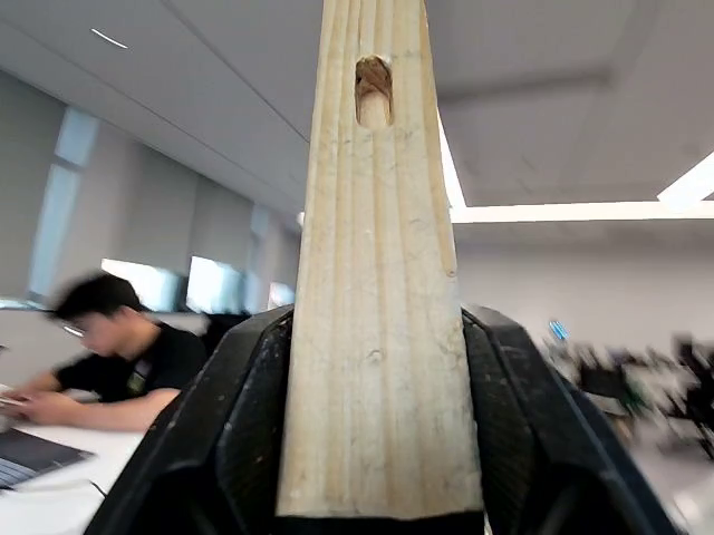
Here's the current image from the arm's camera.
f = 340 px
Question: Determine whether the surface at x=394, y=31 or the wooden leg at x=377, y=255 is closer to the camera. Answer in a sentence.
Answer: Between the surface at x=394, y=31 and the wooden leg at x=377, y=255, the one more in the foreground is the wooden leg at x=377, y=255.

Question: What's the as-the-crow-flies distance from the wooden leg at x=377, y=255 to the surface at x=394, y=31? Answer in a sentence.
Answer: Between the wooden leg at x=377, y=255 and the surface at x=394, y=31, the distance is 0.084 m.

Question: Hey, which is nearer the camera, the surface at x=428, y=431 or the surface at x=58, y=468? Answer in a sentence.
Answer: Depth-wise, of the surface at x=428, y=431 and the surface at x=58, y=468, the nearer is the surface at x=428, y=431.

